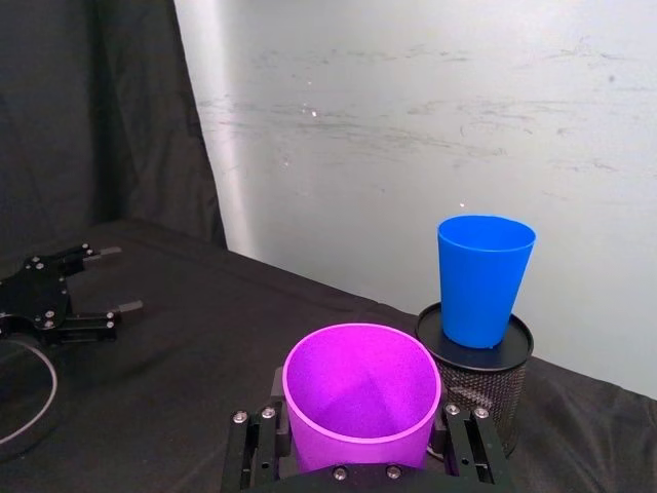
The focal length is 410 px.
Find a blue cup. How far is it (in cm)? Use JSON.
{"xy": [470, 302], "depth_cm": 26.9}
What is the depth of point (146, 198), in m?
0.887
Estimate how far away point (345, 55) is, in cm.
73.2
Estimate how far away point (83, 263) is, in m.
0.379
